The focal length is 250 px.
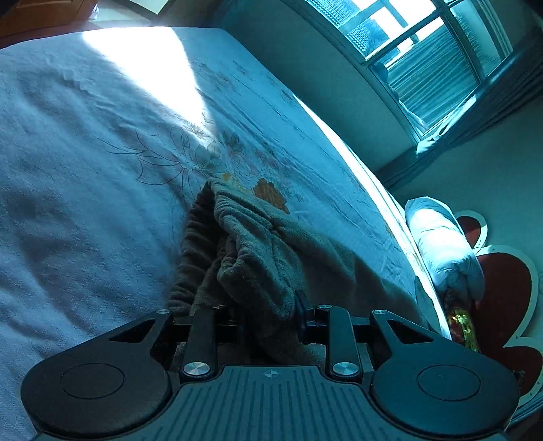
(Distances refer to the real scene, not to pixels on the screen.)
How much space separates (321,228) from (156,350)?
338 millimetres

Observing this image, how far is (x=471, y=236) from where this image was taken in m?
1.36

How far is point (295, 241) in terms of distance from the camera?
17.8 centimetres

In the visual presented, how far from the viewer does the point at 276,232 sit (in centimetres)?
17.6

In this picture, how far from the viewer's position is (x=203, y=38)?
544 millimetres

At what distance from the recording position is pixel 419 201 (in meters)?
1.25

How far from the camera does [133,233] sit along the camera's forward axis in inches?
5.86

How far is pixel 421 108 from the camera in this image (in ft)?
6.61

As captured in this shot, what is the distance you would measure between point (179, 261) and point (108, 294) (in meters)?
0.06

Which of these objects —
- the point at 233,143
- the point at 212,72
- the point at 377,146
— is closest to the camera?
the point at 233,143

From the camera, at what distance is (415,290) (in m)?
0.64

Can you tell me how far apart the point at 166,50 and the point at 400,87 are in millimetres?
2691

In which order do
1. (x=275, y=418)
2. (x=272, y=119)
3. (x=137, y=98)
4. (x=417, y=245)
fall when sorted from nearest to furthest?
1. (x=275, y=418)
2. (x=137, y=98)
3. (x=272, y=119)
4. (x=417, y=245)

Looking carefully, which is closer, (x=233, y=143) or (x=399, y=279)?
(x=233, y=143)

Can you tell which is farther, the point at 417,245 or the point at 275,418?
the point at 417,245

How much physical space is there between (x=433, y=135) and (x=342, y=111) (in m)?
0.78

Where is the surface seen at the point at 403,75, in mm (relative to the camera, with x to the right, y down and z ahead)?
(1418, -1719, 2061)

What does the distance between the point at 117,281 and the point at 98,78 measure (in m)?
0.22

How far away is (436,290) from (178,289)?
1168 mm

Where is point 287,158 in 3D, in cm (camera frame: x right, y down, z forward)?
(2.8, -13.7, 44.0)

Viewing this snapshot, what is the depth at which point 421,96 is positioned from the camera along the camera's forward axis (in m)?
2.04

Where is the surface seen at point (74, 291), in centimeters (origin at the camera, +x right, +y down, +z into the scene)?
(-10.4, 2.9, 10.1)

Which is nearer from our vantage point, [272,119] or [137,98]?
[137,98]
